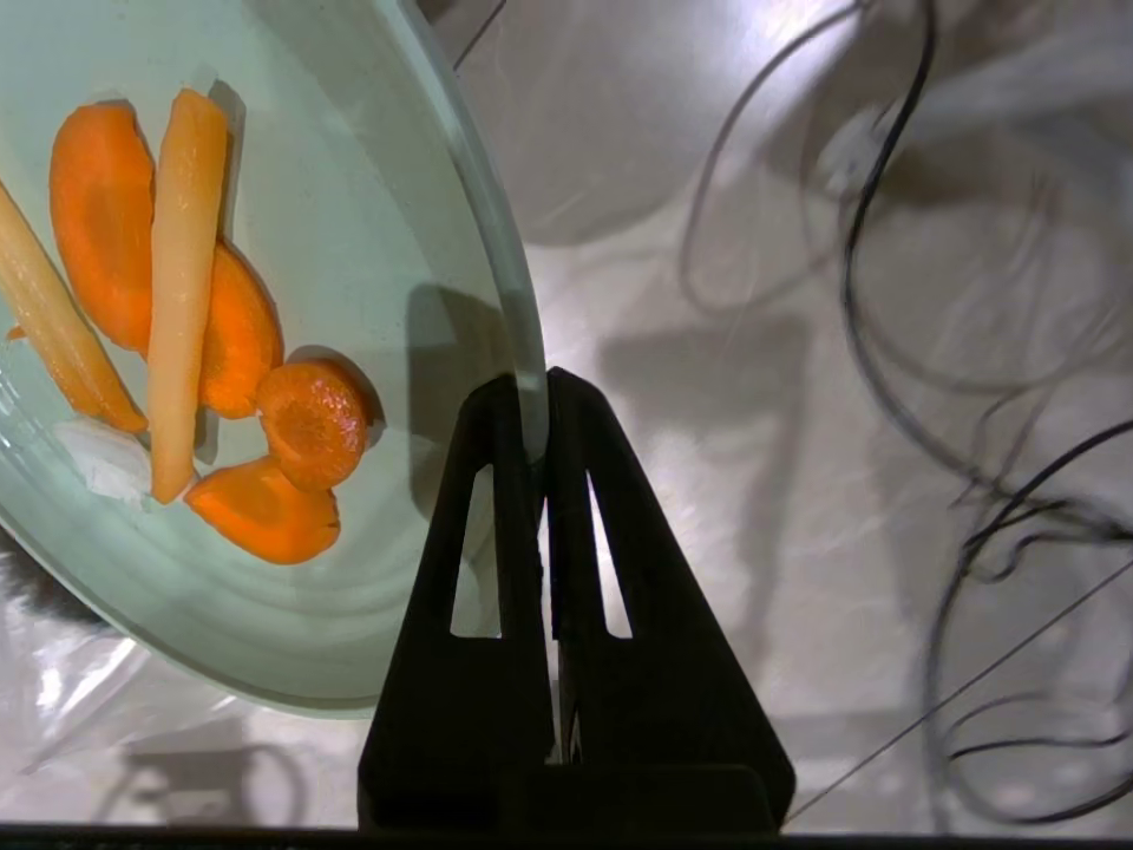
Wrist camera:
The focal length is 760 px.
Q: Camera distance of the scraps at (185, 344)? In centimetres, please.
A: 15 cm
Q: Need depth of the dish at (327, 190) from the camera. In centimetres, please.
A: 14 cm
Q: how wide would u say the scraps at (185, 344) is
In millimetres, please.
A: 11 mm
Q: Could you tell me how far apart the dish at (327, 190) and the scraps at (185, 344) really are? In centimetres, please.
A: 4 cm
